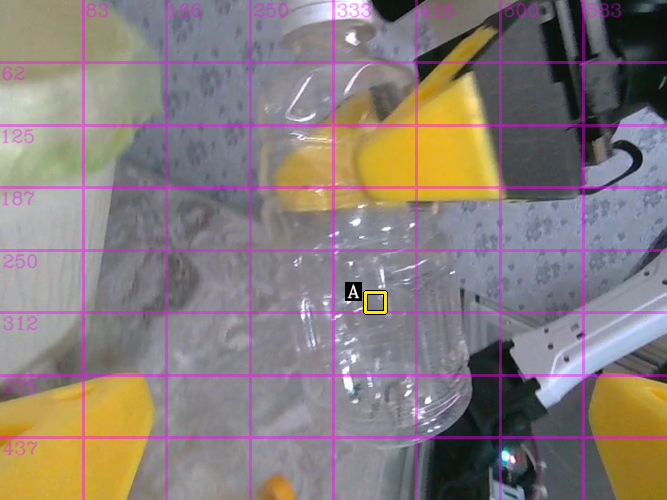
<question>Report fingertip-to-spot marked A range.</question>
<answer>~4.7 centimeters.</answer>
